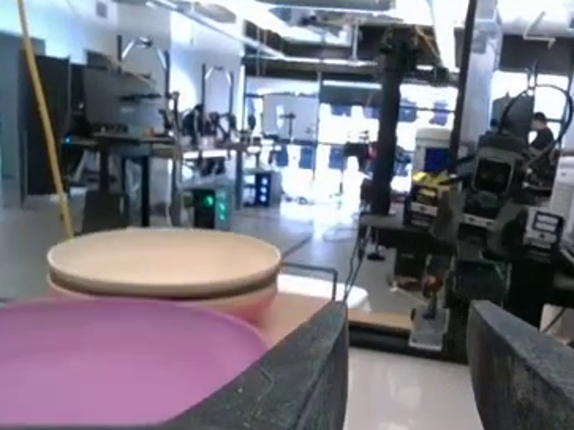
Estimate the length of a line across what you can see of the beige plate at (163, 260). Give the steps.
Actual size ≈ 18.4 cm
Opposite edges: (49, 264), (280, 264)
Size in pixels = 280 - 49 = 231 px
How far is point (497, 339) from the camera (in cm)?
8.6
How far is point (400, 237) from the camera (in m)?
1.137
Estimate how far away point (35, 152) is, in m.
4.924
